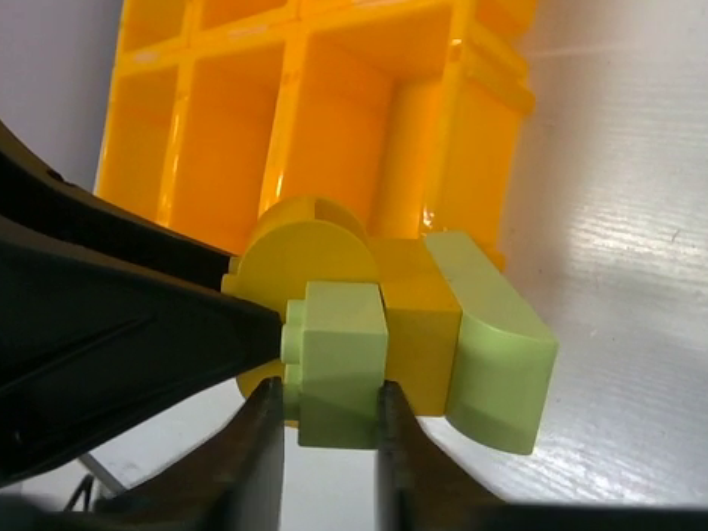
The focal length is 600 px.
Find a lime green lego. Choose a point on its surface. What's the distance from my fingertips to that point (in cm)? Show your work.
Where the fingertips would meet: at (332, 394), depth ≈ 14.9 cm
Lime green lego: at (504, 347), depth ≈ 14.1 cm
Forward = object depth - fingertip depth = 14.1 - 14.9 = -0.8 cm
Right of the fingertips ≈ 4.1 cm
Down from the fingertips ≈ -1.2 cm
Straight-line distance = √(forward² + right² + down²) = √((-0.8)² + 4.1² + (-1.2)²) = 4.3 cm
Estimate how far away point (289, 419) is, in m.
0.142
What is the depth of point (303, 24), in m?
0.344
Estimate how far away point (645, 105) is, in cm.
28.7
